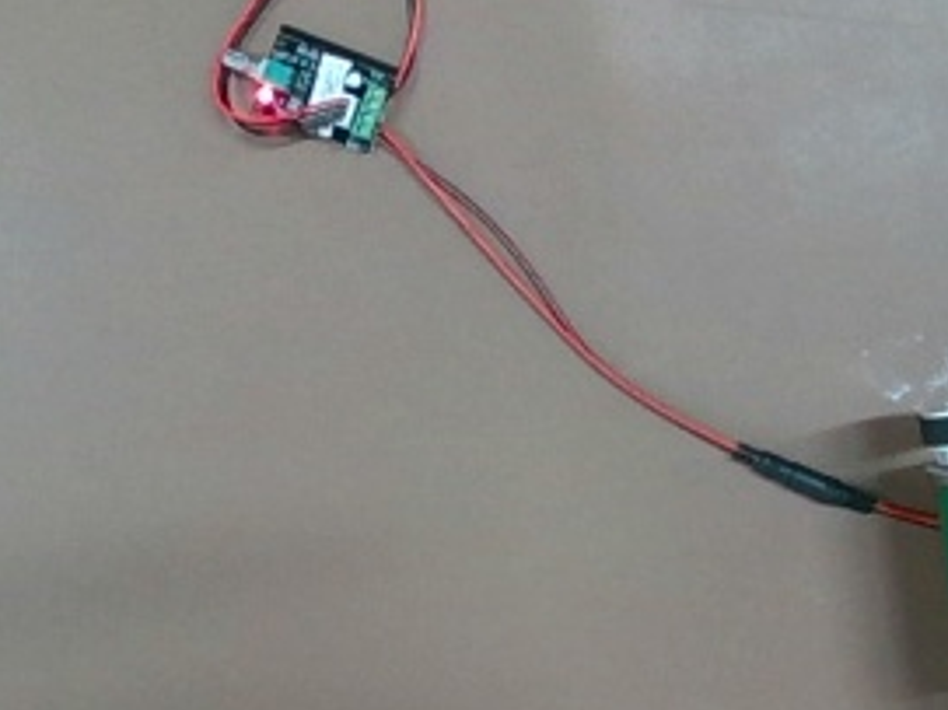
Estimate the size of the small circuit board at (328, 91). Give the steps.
Actual size: about 5.0 cm
Endpoints: (260, 67), (382, 111)
Apparent size = sqrt((382 - 260)^2 + (111 - 67)^2) = 130 px
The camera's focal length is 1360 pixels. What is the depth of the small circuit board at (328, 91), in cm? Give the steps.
Distance from the camera = focal length * actual size / apparent size = 1360 * 5.0 / 130 = 52.3 cm
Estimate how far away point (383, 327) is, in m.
0.55
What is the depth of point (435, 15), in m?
0.53
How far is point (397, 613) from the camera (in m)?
0.56
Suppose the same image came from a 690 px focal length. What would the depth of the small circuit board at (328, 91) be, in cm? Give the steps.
Distance from the camera = focal length * actual size / apparent size = 690 * 5.0 / 130 = 26.5 cm
